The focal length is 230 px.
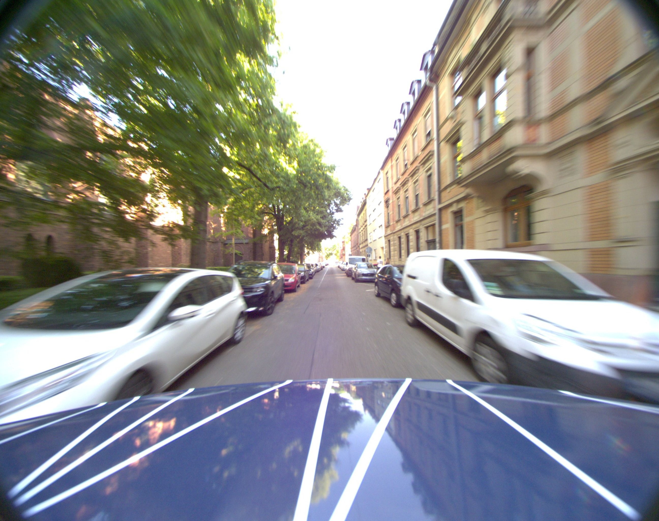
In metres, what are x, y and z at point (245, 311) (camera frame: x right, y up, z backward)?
(-2.30, -1.32, -6.28)

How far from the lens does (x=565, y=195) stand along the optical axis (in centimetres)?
605

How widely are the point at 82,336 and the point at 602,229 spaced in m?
9.40

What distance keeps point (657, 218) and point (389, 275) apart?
6234 mm

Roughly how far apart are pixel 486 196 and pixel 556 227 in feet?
9.47

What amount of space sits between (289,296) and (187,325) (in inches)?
372

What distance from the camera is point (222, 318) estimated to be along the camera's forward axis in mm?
3944

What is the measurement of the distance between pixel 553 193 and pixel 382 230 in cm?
2212

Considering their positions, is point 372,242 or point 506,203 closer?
point 506,203

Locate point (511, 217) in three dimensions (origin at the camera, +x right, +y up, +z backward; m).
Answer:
(6.65, 1.68, -8.53)

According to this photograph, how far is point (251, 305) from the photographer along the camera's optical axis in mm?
6361

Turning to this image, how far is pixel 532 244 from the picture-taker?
7.49 m

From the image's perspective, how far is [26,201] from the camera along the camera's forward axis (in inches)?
310

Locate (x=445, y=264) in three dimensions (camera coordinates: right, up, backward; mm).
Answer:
(2040, -18, -4134)

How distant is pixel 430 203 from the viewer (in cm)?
1437

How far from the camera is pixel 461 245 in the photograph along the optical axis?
12.0 meters

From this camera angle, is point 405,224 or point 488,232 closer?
point 488,232

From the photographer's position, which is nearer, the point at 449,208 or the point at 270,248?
the point at 449,208

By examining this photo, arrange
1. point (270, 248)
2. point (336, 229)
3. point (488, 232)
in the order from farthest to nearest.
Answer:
1. point (270, 248)
2. point (336, 229)
3. point (488, 232)

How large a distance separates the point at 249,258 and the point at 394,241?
2649 cm

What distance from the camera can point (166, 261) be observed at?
2562 centimetres

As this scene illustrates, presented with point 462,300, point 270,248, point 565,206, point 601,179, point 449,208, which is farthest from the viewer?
point 270,248

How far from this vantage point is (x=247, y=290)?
6.42m
